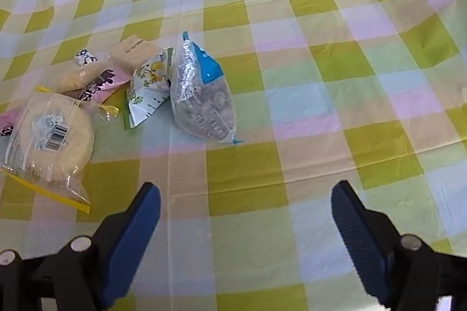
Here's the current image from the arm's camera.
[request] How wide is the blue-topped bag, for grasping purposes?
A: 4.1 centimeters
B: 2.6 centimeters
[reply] A
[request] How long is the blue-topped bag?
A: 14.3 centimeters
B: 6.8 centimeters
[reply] B
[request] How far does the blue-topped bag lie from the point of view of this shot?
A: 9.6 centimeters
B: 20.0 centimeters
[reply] B
